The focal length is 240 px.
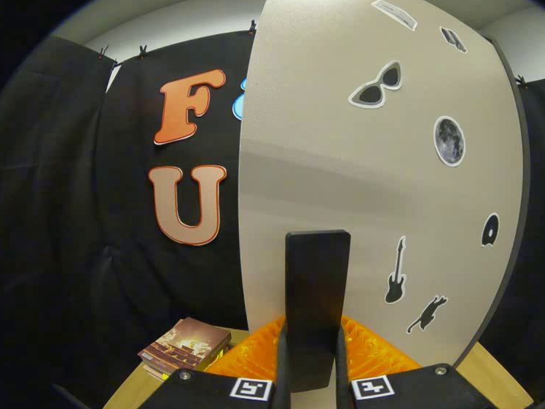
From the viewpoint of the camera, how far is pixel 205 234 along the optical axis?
2.428ft

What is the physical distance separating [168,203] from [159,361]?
1.821 ft

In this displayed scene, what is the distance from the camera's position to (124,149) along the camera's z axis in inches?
30.94

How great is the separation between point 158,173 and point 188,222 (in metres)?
0.23

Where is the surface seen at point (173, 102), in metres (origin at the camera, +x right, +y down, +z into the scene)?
(-0.367, -0.412, 0.724)

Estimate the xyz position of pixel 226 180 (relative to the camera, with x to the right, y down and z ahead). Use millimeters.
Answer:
(-136, -82, 695)

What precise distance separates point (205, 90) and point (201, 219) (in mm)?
491

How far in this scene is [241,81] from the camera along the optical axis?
2.243 feet

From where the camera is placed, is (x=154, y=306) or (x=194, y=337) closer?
(x=194, y=337)

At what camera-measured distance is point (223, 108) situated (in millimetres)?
688

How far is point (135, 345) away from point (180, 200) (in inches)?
31.57

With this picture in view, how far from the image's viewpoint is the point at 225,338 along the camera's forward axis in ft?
1.87

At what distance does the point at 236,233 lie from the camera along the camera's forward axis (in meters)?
0.71

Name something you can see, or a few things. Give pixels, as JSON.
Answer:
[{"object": "white shoe cabinet door", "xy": [379, 187]}, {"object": "pale wooden desk", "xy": [495, 377]}]

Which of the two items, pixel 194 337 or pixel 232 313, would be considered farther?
pixel 232 313

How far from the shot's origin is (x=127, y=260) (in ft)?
2.69

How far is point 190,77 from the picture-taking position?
71.3cm
